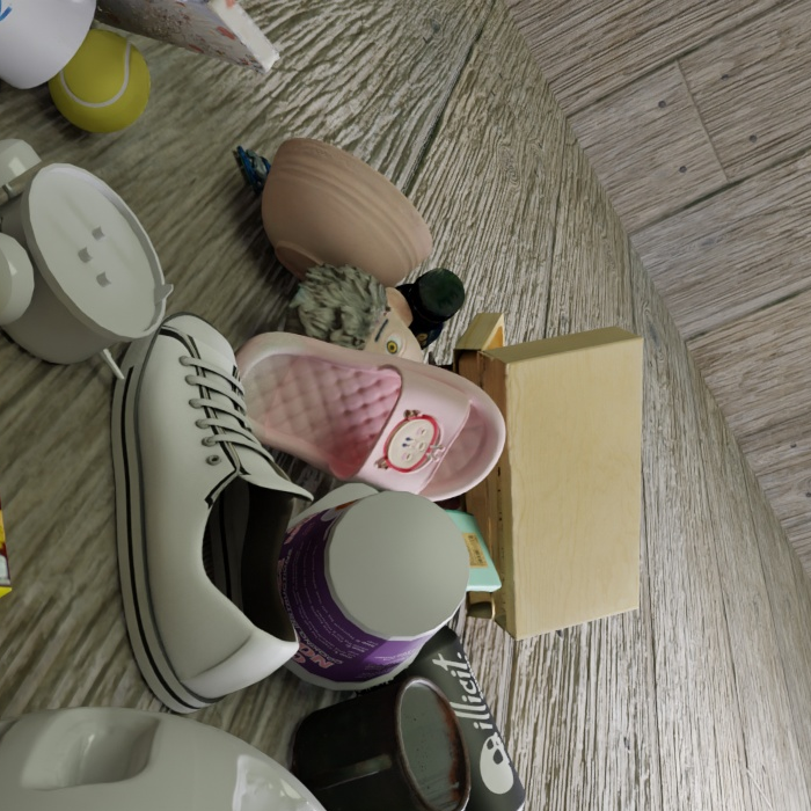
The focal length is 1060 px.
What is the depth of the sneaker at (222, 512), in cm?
61.4
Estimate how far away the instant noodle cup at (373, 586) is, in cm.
63.8
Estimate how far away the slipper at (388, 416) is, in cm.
75.5
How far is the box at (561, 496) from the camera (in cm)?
91.3
